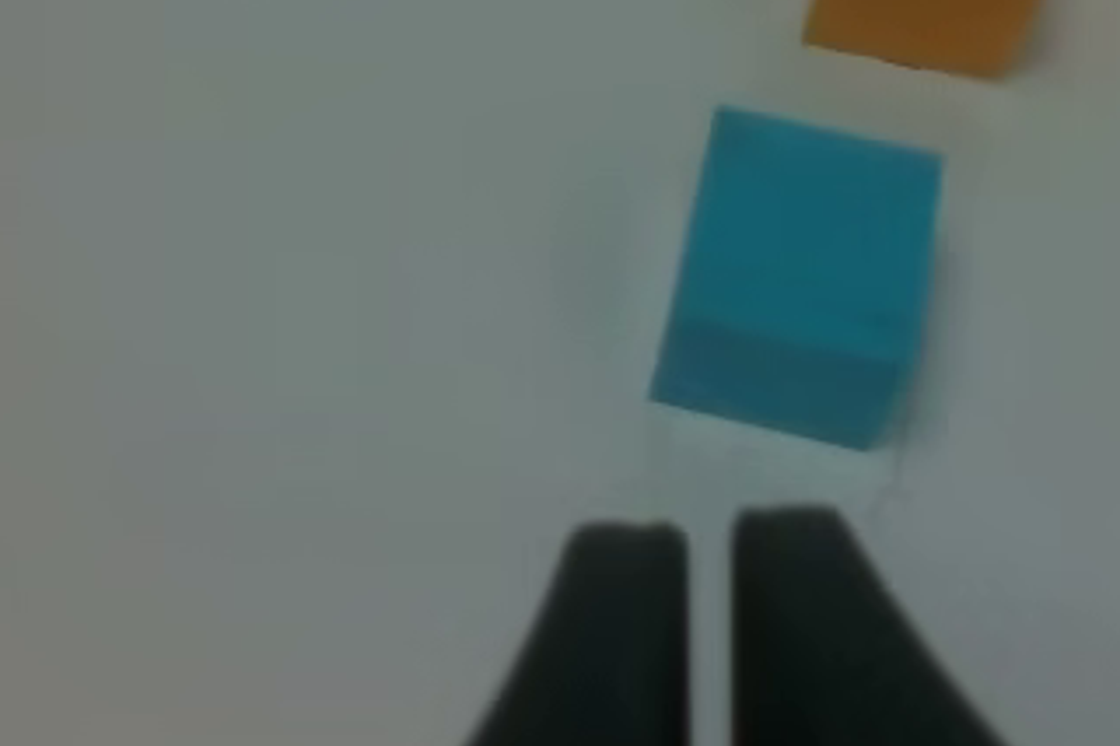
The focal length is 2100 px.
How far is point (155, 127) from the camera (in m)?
0.390
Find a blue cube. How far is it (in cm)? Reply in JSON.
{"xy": [796, 327], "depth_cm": 34.3}
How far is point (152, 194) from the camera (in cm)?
38.1
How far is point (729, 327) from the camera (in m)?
0.343
